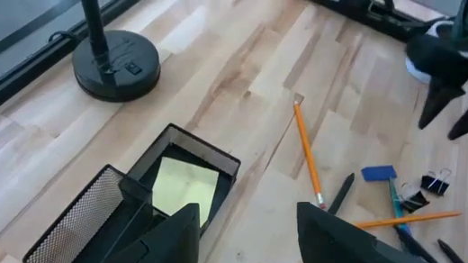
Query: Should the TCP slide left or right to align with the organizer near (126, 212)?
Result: left
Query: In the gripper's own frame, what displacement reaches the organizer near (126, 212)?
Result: 5.0 inches to the left; 4.7 inches down; 8.4 inches forward
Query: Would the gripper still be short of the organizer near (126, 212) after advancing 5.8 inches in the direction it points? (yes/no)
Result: yes
